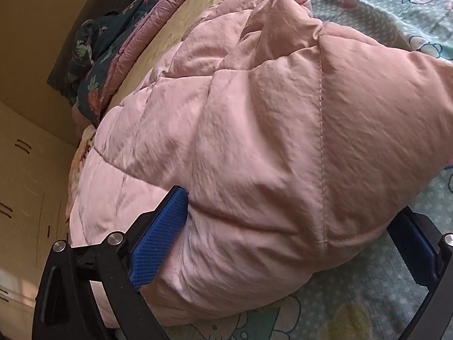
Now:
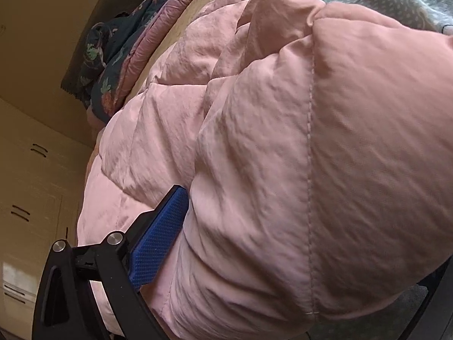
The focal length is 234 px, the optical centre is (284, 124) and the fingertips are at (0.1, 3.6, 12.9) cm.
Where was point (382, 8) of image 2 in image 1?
[362, 20]
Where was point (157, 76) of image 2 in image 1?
[164, 71]
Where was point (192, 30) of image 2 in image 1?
[199, 32]
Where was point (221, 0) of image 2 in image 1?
[223, 8]
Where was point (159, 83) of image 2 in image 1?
[166, 77]
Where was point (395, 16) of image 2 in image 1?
[373, 28]
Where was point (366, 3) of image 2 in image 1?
[349, 16]
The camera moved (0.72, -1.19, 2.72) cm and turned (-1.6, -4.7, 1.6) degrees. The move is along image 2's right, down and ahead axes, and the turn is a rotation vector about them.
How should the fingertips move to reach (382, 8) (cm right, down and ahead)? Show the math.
Match in image 1: (362, 20)
Lens distortion: too large to triangulate
Depth ≈ 15.5 cm
Right of the camera ≈ 7.7 cm
Down from the camera ≈ -9.1 cm
From the fingertips = (right, down, depth) − fingertips = (7.7, -9.1, 15.5) − (0.1, 3.6, 12.9) = (7.6, -12.7, 2.6) cm
If I closed now, would that point be between the fingertips? no
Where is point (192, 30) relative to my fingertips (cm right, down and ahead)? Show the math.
Match in image 1: (199, 32)
Lens distortion: large, but it has little effect on this depth
With the camera's turn undone = (199, 32) rotated by (1.6, 4.7, -1.6) degrees = (217, 29)
Shift in x = 217 − 192 = 25 px
Pixels from centre = 217 − 284 = -67 px
Depth = (focal length × move right − pixels from centre × move ahead) ÷ shift = (234 × 0.72 − (-67) × 2.72) ÷ 25 = (168.48 − (-182.24)) ÷ 25 = 350.72 ÷ 25 = 14.0 cm
Right of the camera ≈ -6.2 cm
Down from the camera ≈ -6.4 cm
From the fingertips = (right, down, depth) − fingertips = (-6.2, -6.4, 14.0) − (0.1, 3.6, 12.9) = (-6.3, -10.0, 1.1) cm
If I closed now, would that point be between the fingertips? no
